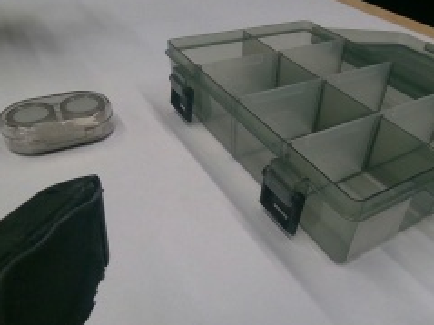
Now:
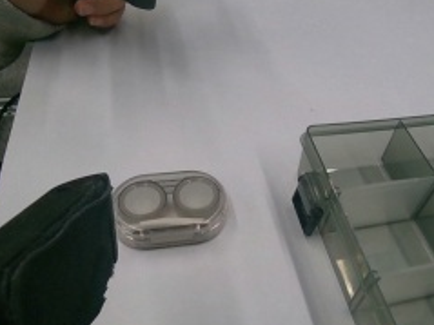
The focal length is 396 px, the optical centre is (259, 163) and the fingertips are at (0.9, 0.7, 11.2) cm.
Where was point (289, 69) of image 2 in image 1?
[155, 39]
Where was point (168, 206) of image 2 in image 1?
[56, 114]
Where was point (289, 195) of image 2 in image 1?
[167, 100]
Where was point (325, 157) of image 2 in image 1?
[191, 56]
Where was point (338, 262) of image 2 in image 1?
[223, 138]
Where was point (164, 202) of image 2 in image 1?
[52, 112]
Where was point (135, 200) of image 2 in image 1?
[23, 115]
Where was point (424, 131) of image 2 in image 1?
[267, 40]
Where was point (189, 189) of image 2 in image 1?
[75, 103]
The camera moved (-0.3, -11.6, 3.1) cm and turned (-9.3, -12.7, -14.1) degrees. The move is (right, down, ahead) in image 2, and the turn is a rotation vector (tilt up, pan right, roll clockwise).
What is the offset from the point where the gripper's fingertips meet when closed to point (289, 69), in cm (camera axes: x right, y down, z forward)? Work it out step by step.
In image 1: (155, 39)
Lens distortion: small
Without the rotation = (155, 39) rotated by (9.3, 12.7, 14.1) degrees = (283, -44)
Parallax in y = -44 − 69 = -113 px
Pixels from centre = -44 − 163 = -207 px
Depth = (focal length × move down − pixels from centre × move ahead) ÷ parallax = (396 × (-11.6) − (-207) × 3.1) ÷ (-113) = (-4593.6 − (-641.7)) ÷ (-113) = -3951.9 ÷ (-113) = 35.0 cm
Right of the camera = (x − centre x) × depth ÷ focal length = (289 − 259) × 35.0 ÷ 396 = 2.7 cm
Down from the camera = (y − centre y) × depth ÷ focal length = (69 − 163) × 35.0 ÷ 396 = -8.3 cm
From the fingertips = (right, down, depth) − fingertips = (2.7, -8.3, 35.0) − (0.9, 0.7, 11.2) = (1.8, -9.0, 23.8) cm
Between the fingers? no
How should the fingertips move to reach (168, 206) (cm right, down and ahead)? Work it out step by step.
In image 1: (56, 114)
Lens distortion: small
Without the rotation = (56, 114) rotated by (9.3, 12.7, 14.1) degrees = (175, 17)
Parallax in y = 17 − 206 = -189 px
Pixels from centre = 17 − 163 = -146 px
Depth = (focal length × move down − pixels from centre × move ahead) ÷ parallax = (396 × (-11.6) − (-146) × 3.1) ÷ (-189) = (-4593.6 − (-452.6)) ÷ (-189) = -4141 ÷ (-189) = 21.9 cm
Right of the camera = (x − centre x) × depth ÷ focal length = (168 − 259) × 21.9 ÷ 396 = -5.0 cm
Down from the camera = (y − centre y) × depth ÷ focal length = (206 − 163) × 21.9 ÷ 396 = 2.4 cm
From the fingertips = (right, down, depth) − fingertips = (-5.0, 2.4, 21.9) − (0.9, 0.7, 11.2) = (-5.9, 1.7, 10.7) cm
Between the fingers? no
